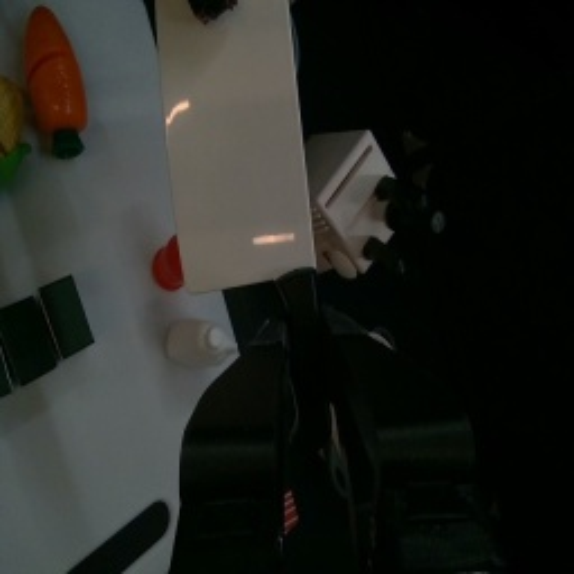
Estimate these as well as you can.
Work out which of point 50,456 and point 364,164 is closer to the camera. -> point 50,456
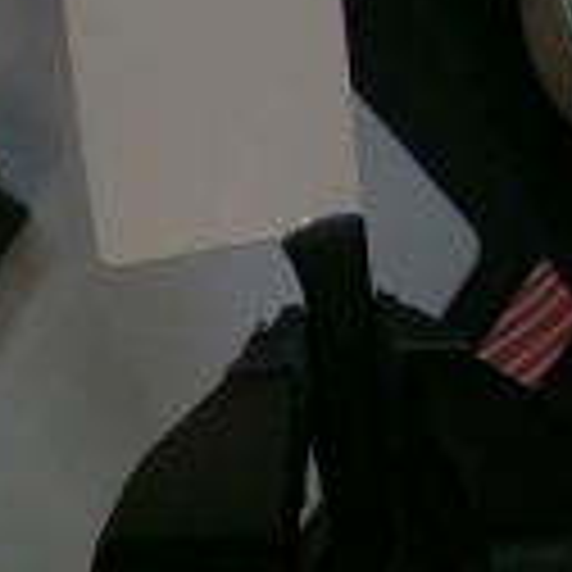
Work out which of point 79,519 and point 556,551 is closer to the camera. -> point 556,551
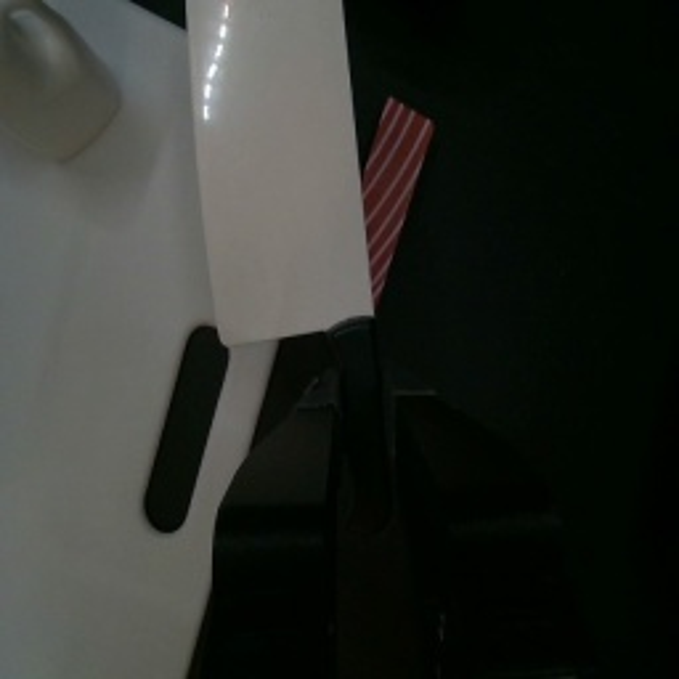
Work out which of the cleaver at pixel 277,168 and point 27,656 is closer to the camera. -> cleaver at pixel 277,168
